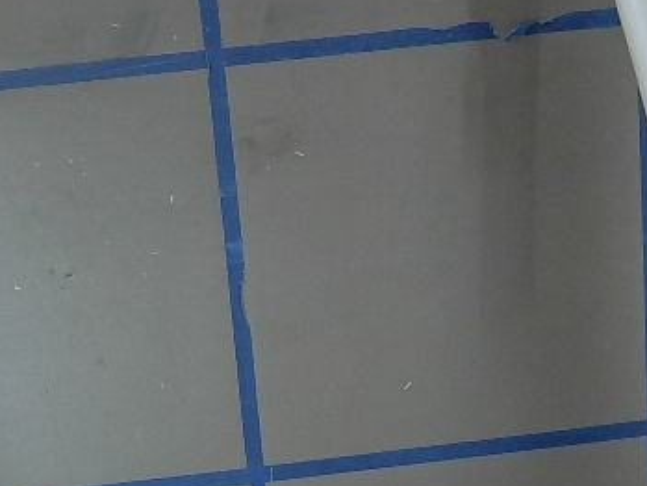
As far as I can tell, the point at (353, 51) is 472 millimetres from the camera.
The distance of the point at (347, 392) from the point at (558, 345) is about 126 millimetres.
The camera depth at the point at (199, 268) is 479 millimetres.
distance from the point at (190, 351) to the point at (291, 230) is roughly 90 millimetres
